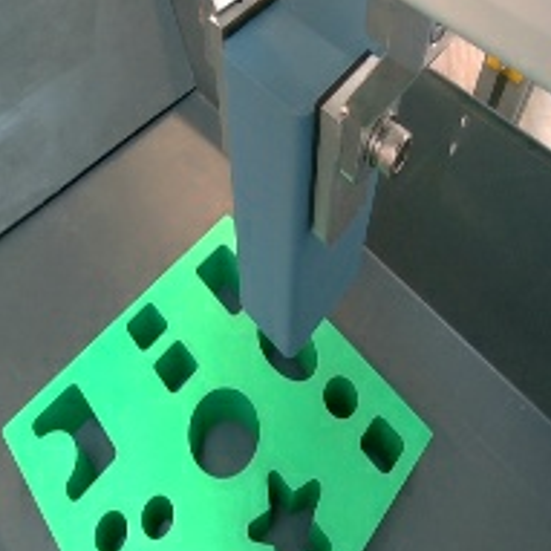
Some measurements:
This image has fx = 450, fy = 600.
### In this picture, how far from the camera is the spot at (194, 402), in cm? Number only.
34.0

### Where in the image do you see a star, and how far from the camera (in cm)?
(289, 520), 34.5 cm

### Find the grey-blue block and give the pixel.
(295, 171)

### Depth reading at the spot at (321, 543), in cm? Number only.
31.4

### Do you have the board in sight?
yes

